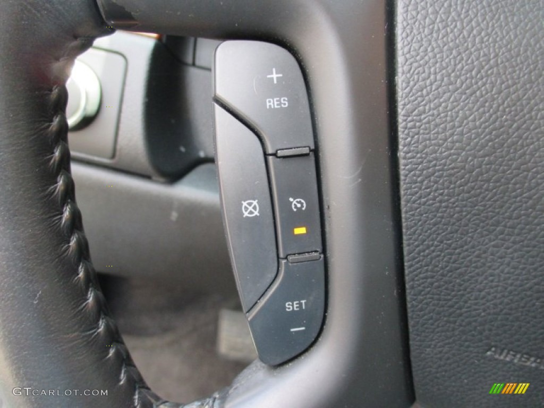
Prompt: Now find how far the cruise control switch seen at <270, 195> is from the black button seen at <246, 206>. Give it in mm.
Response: roughly 6 mm

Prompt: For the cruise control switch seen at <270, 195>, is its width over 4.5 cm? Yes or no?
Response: No.

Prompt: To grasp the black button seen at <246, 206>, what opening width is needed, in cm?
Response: Roughly 1.1 cm.

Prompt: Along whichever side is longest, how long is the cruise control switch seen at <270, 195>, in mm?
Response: I make the cruise control switch seen at <270, 195> about 75 mm.

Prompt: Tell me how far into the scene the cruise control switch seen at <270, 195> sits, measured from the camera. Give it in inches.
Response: The camera is 7.4 in from the cruise control switch seen at <270, 195>.

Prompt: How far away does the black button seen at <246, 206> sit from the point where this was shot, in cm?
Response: Its depth is about 18.8 cm.

